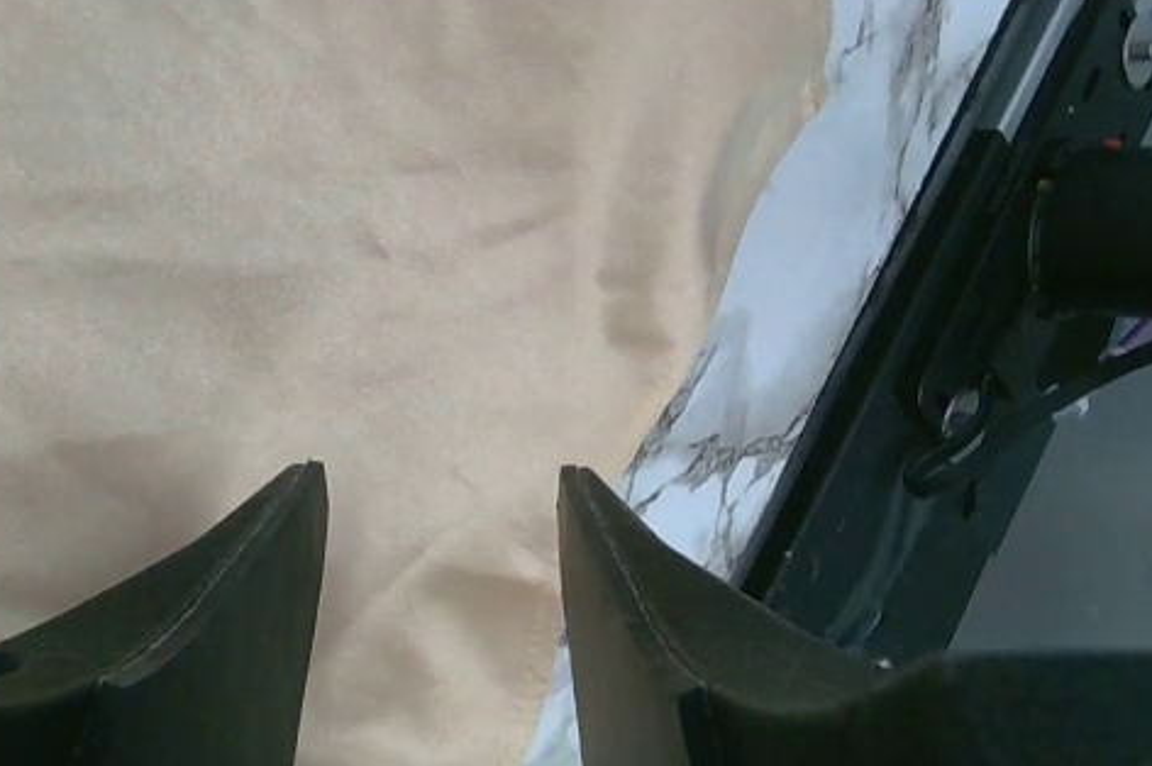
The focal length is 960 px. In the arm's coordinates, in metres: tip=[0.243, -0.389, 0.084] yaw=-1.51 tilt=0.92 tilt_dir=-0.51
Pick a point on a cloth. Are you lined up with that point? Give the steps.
Cloth: pixel (176, 135)
Where the gripper would land if lowered vertically: (275, 423)
Offset right in the image ≈ -0.018 m
Offset up in the image ≈ 0.058 m
Image right, in the arm's axes = (cos(yaw), sin(yaw)) = (cos(-1.51), sin(-1.51)) = (0.061, -0.998)
Image up, in the arm's axes = (-sin(yaw), cos(yaw)) = (0.998, 0.061)
Move = offset right × image right + offset up × image up = -0.018 × (0.061, -0.998) + 0.058 × (0.998, 0.061) = (0.057, 0.022) m
New position = tip + move = (0.243, -0.389) + (0.057, 0.022) = (0.300, -0.367) m
Distance to move = √(0.057² + 0.022²) = 0.061 m
Lined up (within 0.02 m)? 0.061 ≥ 0.02, so no
